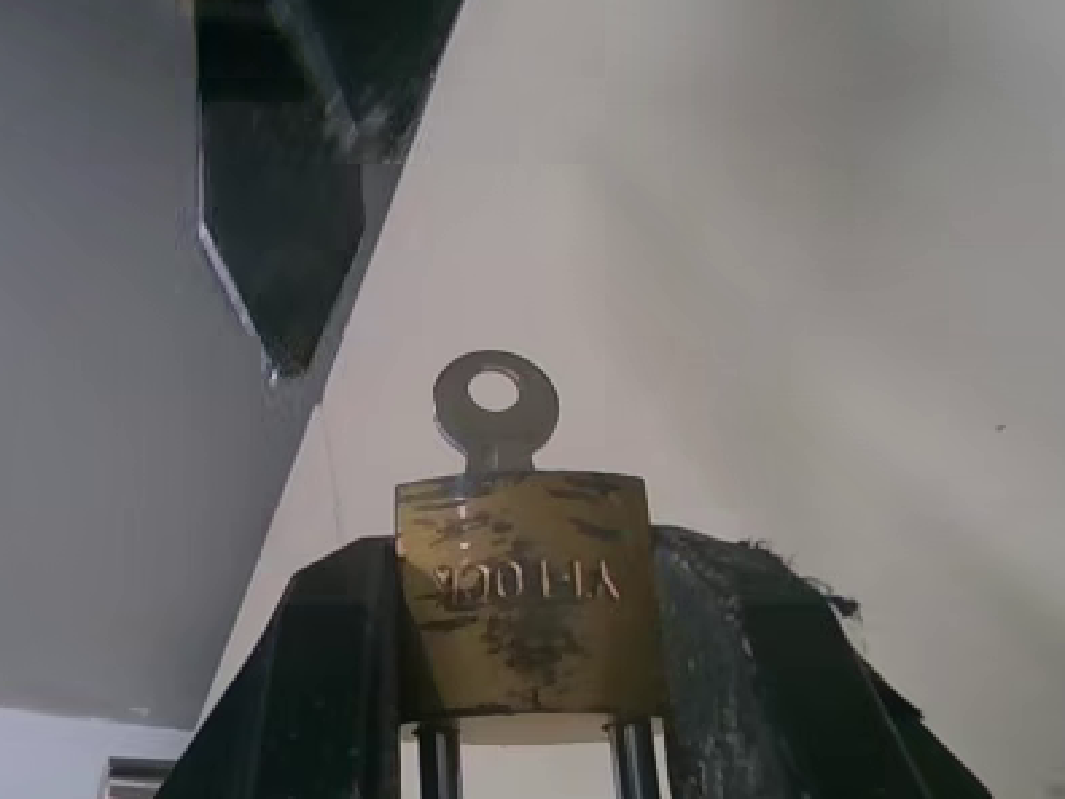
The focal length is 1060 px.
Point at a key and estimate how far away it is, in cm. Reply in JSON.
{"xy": [496, 415], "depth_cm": 11.2}
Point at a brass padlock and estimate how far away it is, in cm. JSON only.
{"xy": [523, 606], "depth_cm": 9.0}
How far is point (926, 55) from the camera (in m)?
0.206
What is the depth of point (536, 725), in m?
0.092
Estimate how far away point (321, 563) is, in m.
0.092
